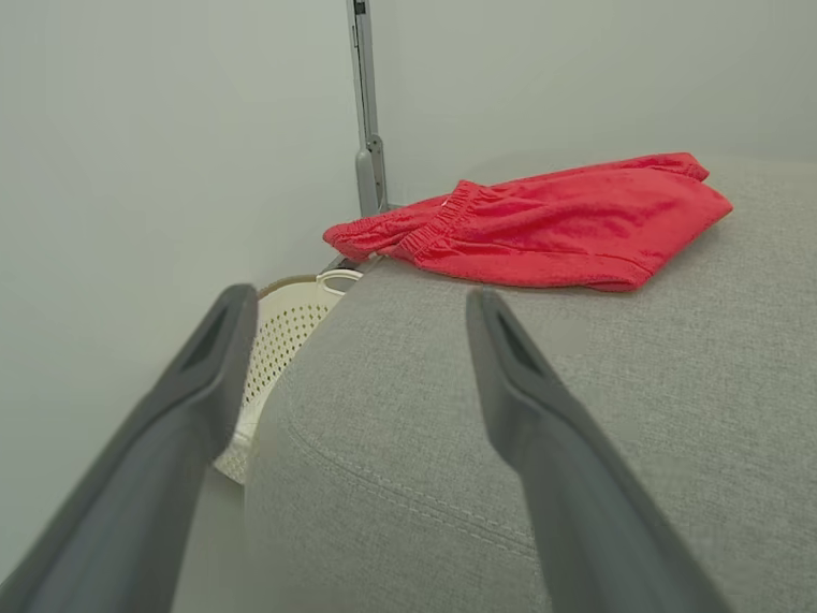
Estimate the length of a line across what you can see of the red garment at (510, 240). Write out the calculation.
Actual span ≈ 27.6 cm
Edge pixels: (357, 261), (730, 211)
Apparent span = √((730 - 357)² + (261 - 211)²) = 376 px
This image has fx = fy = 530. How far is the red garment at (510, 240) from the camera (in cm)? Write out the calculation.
Depth = focal length · actual span / apparent span = 530 · 27.6 / 376 = 38.9 cm
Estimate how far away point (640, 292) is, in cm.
33.5
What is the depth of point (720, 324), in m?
0.30
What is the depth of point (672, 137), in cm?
83.6
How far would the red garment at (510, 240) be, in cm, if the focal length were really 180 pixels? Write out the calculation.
Depth = focal length · actual span / apparent span = 180 · 27.6 / 376 = 13.2 cm
